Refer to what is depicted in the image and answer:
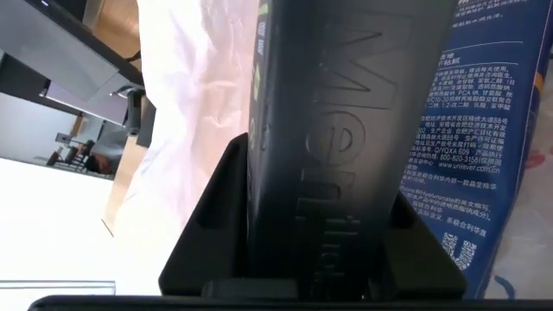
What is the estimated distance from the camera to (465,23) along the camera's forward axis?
0.447 ft

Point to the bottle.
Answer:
[346, 130]

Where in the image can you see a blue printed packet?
(488,112)

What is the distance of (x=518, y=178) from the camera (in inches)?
4.41

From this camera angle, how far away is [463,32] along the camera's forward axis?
13.6cm

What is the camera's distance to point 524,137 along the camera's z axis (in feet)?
0.368

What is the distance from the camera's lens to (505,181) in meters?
0.115
